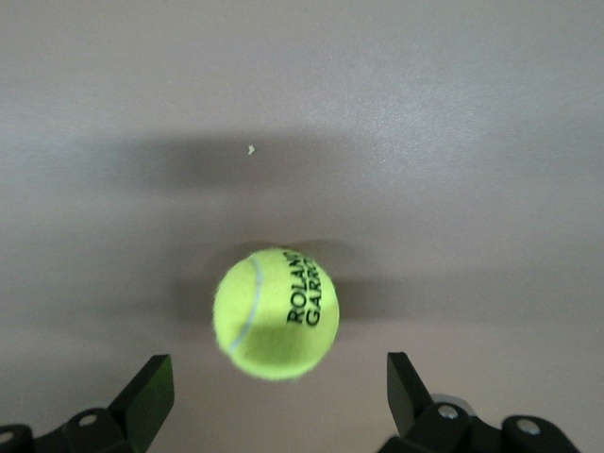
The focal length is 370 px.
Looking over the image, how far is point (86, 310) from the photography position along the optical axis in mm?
239

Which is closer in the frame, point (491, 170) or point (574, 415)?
point (491, 170)

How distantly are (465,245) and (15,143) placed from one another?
278 millimetres

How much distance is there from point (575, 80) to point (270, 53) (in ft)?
0.547

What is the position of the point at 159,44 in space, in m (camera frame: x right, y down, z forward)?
(-0.081, -0.102, 0.202)

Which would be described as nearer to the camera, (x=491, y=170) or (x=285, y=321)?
(x=285, y=321)

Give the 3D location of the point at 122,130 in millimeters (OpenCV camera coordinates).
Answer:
(-107, -57, 213)

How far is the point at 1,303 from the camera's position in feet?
0.790

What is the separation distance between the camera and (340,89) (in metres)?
0.203

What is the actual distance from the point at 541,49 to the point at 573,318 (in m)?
0.161

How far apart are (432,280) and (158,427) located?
166mm

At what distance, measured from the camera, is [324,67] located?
20.1 centimetres

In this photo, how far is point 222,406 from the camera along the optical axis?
0.251 m

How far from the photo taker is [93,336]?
9.57 inches

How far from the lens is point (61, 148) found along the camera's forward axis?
0.711 feet

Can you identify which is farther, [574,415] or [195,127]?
[574,415]

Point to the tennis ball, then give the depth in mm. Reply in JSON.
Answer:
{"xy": [276, 312], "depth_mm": 167}

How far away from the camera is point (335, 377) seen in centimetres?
24.2
